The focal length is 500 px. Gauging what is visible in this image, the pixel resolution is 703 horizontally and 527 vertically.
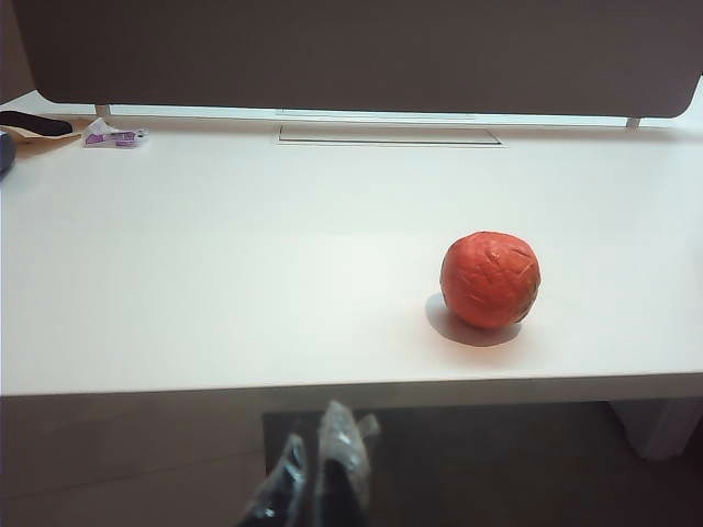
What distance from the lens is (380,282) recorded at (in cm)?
43.7

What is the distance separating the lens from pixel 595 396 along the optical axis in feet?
1.13

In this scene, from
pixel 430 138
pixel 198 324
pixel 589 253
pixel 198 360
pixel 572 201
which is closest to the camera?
pixel 198 360

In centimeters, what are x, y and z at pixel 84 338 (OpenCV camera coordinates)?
(-19.4, 5.2, 35.1)

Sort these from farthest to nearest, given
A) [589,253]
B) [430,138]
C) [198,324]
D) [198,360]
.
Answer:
1. [430,138]
2. [589,253]
3. [198,324]
4. [198,360]

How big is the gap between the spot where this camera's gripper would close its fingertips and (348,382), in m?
0.23

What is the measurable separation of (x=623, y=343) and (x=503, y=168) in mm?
400

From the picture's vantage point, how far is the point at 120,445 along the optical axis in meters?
0.33

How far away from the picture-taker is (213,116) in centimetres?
89.7

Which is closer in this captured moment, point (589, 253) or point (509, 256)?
point (509, 256)

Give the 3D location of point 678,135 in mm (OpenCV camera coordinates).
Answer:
(590, -241, 931)

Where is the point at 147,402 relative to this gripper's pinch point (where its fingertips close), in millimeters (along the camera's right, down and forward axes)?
(-123, 48, 217)

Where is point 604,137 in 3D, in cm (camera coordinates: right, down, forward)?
(43.4, -22.6, 89.2)

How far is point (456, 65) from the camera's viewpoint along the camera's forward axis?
88.3 centimetres

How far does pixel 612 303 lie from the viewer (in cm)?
42.4

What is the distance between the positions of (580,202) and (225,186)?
1.443 feet

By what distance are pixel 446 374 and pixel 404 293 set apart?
0.10 metres

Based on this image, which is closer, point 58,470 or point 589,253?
point 58,470

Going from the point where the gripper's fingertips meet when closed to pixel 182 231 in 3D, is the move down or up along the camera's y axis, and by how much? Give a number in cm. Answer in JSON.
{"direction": "up", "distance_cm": 7.2}

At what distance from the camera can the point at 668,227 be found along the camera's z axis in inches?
22.30

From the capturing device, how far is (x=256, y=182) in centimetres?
63.2

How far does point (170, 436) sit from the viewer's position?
12.79 inches

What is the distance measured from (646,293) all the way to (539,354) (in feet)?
0.50

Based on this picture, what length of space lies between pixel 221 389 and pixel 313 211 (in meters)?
0.28

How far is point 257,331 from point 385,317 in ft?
0.32

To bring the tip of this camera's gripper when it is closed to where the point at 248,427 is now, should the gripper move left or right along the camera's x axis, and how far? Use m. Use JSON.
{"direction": "left", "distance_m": 0.064}
